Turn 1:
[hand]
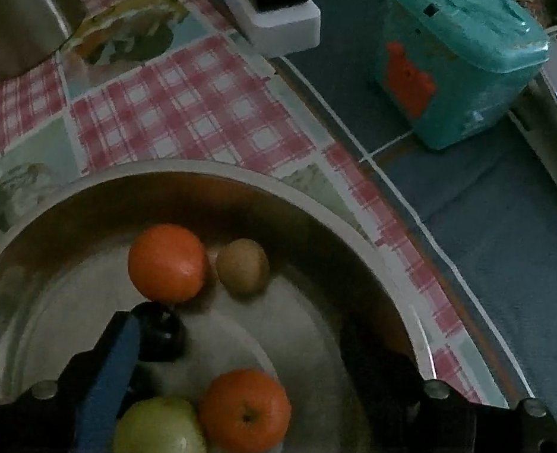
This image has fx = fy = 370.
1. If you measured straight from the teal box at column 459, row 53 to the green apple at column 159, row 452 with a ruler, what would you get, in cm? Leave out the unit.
21.1
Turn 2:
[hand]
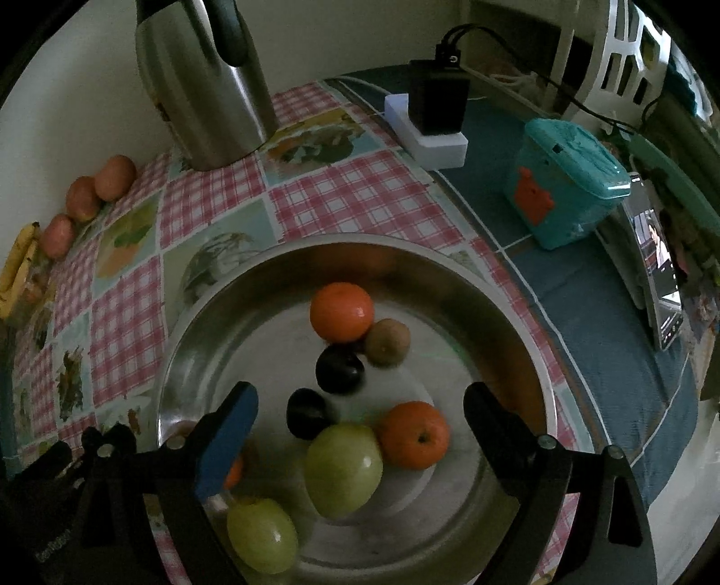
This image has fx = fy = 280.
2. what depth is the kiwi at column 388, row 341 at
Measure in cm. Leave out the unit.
15.0
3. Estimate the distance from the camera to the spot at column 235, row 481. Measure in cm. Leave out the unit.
12.7
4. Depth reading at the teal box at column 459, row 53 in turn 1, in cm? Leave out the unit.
14.1
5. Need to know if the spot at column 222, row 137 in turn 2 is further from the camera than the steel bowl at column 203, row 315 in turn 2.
yes
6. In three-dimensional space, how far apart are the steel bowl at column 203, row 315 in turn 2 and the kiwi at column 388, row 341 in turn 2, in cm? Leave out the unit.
11.6
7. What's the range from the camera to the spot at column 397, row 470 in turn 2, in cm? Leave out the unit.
14.2
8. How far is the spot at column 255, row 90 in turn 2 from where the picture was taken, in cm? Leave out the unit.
21.5
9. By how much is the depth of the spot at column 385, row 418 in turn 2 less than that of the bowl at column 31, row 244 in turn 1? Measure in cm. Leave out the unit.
2.1
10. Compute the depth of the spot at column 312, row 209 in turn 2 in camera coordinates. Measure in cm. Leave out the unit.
21.7
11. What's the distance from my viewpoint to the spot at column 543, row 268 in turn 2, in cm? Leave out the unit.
18.3
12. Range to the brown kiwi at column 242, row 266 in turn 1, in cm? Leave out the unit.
16.2
